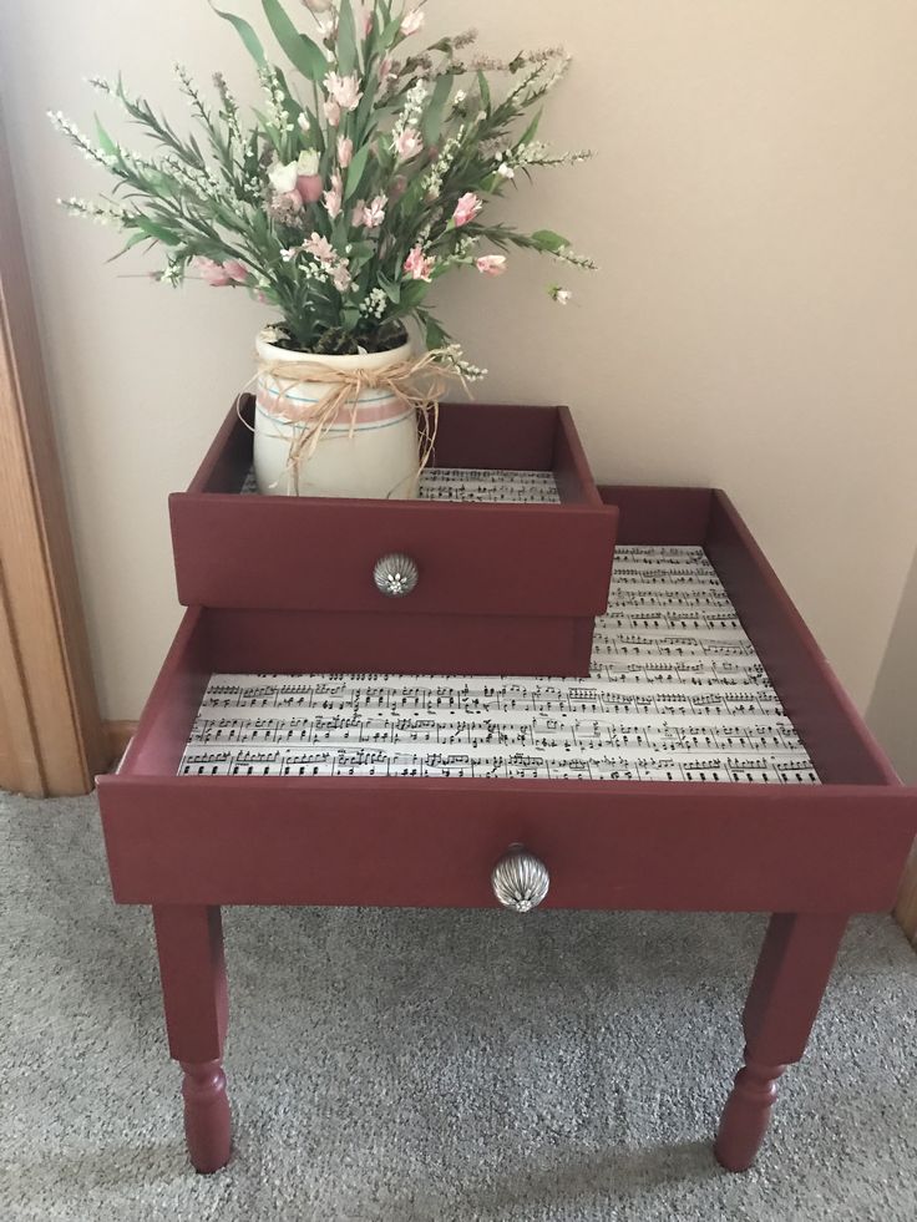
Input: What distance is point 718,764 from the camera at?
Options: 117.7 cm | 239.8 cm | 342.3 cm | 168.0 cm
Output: 117.7 cm
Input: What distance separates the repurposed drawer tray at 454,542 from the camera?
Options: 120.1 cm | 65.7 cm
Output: 120.1 cm
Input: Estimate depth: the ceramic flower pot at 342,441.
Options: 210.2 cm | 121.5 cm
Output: 121.5 cm
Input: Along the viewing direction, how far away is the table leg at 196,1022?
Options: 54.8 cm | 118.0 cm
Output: 118.0 cm
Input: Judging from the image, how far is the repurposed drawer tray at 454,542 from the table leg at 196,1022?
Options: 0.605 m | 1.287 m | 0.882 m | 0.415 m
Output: 0.415 m
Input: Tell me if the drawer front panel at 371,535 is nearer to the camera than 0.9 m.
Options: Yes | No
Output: No
